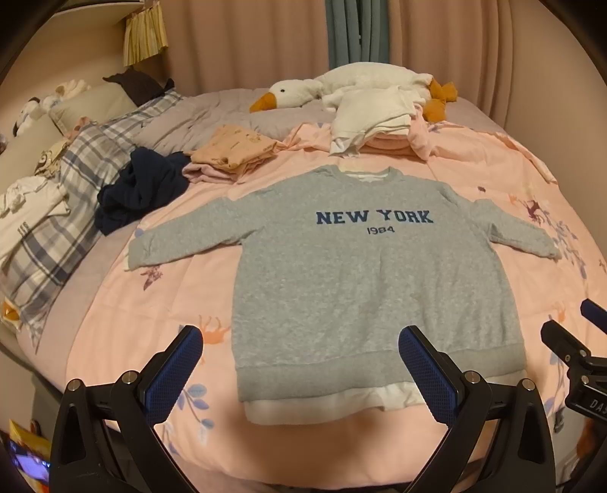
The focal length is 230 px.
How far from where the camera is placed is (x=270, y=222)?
412mm

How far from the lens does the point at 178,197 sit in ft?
1.68

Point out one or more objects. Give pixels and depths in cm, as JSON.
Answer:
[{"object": "grey sweatshirt", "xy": [376, 273], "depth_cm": 31.8}]

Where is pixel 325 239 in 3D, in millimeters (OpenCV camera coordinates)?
(36, -35, 377)

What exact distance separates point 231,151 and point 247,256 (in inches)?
12.35

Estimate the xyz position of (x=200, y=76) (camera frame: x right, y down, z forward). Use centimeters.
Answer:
(-64.1, -115.6, 102.4)

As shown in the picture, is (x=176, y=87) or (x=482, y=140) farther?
(x=176, y=87)

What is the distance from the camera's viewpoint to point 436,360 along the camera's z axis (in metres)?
0.07

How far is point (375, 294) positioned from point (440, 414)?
0.24 meters

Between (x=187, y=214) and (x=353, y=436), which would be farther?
(x=187, y=214)

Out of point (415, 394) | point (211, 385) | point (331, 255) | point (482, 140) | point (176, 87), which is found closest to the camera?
point (415, 394)

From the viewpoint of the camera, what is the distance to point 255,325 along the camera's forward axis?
0.930ft

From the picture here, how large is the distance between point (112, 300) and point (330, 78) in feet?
3.51

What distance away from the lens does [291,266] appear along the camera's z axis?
34.6 cm

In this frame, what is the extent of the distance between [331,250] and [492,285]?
0.896ft

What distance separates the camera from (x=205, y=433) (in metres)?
0.20

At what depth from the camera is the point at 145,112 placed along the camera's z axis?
2.374 ft

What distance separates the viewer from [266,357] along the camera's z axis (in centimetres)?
24.8
